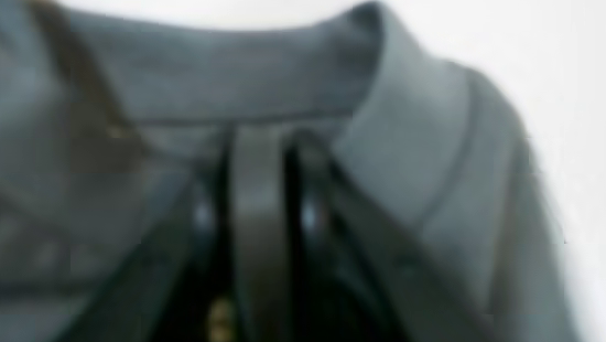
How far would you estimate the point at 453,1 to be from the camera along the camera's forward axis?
123 mm

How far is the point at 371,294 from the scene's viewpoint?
0.080 metres

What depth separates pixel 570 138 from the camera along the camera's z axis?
128 millimetres

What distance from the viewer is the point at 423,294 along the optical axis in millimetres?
77

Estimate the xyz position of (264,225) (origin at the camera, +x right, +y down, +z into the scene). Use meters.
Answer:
(-0.006, 0.008, 0.092)

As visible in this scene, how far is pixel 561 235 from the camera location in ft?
0.418

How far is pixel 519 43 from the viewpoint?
0.410ft

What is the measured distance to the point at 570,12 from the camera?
0.414 feet

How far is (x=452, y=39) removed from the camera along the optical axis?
0.404ft
